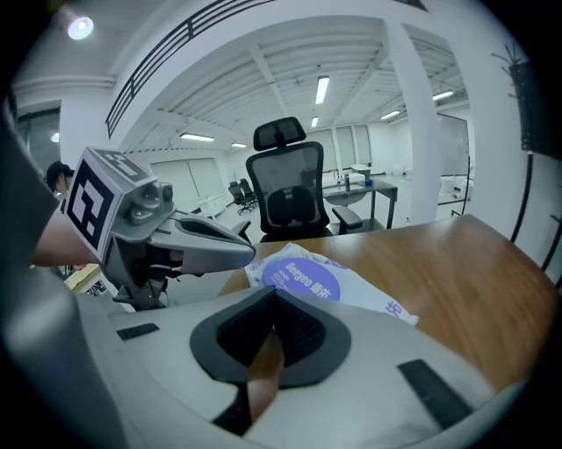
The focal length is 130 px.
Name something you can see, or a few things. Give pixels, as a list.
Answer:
- purple lid [303,276]

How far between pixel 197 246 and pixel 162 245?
0.029m

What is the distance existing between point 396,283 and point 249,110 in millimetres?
4039

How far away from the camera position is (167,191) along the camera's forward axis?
123mm

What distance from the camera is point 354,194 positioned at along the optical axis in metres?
1.139

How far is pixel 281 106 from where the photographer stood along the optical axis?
2596 mm

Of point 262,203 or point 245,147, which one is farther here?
point 245,147

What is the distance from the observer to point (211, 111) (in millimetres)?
2259

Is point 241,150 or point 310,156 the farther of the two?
point 241,150

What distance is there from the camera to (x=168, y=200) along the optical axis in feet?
0.415

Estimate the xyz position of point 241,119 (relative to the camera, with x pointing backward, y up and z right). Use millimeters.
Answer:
(-3170, 2963, -1051)

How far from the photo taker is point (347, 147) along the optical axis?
16.268ft

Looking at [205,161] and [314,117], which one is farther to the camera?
[205,161]

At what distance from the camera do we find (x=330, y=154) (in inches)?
205.88

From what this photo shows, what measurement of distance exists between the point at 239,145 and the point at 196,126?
2.313 m

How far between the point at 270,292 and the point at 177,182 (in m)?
5.556

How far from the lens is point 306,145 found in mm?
775

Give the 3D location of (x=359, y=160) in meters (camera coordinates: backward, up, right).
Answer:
(-5.099, 2.832, 3.619)
